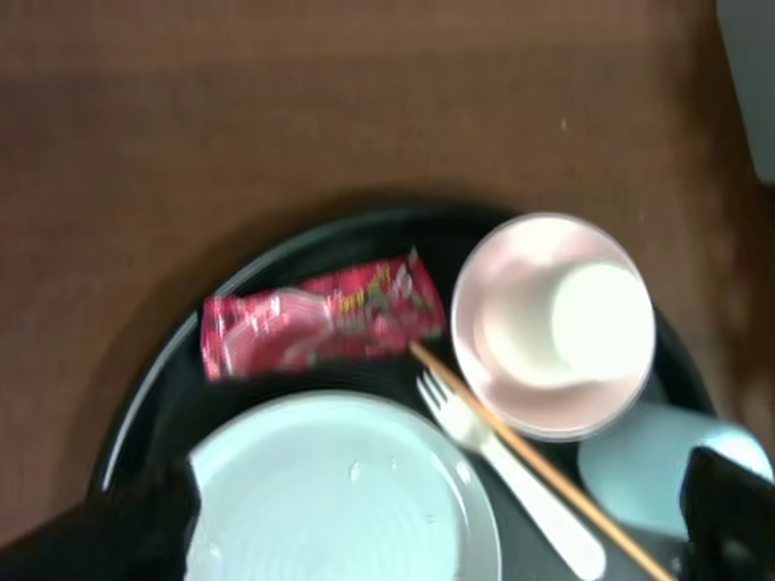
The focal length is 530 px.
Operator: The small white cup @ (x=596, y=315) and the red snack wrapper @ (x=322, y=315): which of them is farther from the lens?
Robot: red snack wrapper
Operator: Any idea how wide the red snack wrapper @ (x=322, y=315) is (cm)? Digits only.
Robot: 4.8
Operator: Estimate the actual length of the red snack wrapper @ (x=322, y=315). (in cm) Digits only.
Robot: 13.0
